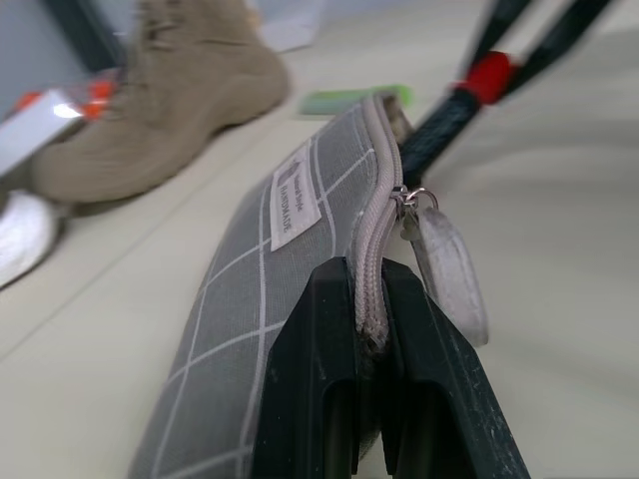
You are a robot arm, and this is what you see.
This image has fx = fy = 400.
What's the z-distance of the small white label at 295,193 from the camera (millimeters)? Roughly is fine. 156 mm
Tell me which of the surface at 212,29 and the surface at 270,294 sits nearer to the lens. the surface at 270,294
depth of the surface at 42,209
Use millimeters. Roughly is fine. 315 mm
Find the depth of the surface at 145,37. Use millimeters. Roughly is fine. 334 mm
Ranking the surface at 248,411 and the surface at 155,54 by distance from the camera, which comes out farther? the surface at 155,54
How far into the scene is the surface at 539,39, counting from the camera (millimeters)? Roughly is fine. 175 mm
